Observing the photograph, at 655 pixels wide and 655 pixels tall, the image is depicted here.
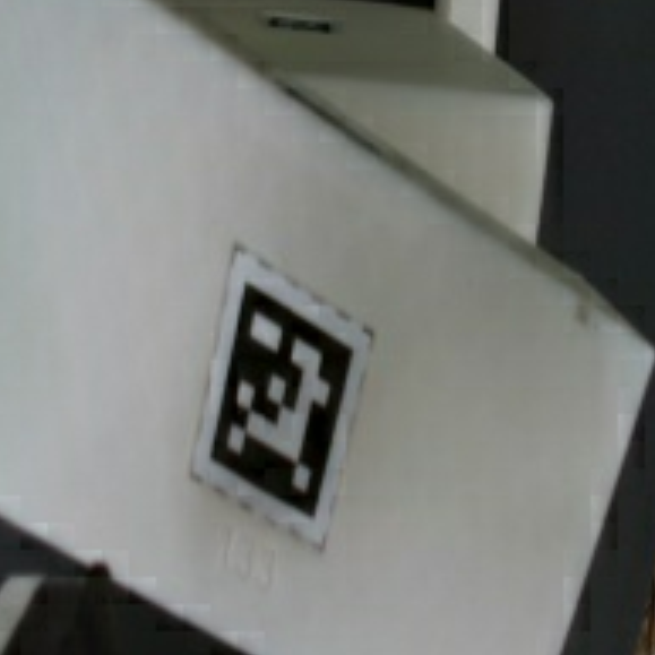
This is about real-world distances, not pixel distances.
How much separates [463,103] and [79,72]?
79mm

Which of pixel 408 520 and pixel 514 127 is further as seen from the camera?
pixel 514 127

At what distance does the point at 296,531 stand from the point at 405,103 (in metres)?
0.060

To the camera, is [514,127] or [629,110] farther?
[629,110]

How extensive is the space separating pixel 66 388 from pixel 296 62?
0.215ft

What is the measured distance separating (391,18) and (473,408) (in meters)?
0.139

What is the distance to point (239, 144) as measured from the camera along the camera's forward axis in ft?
0.284

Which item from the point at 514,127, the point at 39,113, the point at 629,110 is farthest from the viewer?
the point at 629,110

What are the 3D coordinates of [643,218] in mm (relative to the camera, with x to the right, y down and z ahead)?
(164, -32, 273)

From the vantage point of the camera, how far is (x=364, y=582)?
99 millimetres

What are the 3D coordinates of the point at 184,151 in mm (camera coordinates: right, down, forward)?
(-23, -16, 87)

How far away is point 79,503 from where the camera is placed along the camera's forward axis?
9.7 centimetres

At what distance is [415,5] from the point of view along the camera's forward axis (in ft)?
0.816

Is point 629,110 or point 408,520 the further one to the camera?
point 629,110

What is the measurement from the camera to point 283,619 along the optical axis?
0.329 ft

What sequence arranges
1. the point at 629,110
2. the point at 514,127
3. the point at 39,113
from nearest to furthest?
the point at 39,113, the point at 514,127, the point at 629,110

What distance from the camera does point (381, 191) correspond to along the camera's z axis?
88mm

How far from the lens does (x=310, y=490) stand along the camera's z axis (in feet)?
0.316

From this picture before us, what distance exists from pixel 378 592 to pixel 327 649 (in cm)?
1.2

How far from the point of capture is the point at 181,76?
3.35 inches

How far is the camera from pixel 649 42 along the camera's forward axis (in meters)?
0.254

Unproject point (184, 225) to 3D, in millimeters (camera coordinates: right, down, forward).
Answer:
(-23, -9, 89)
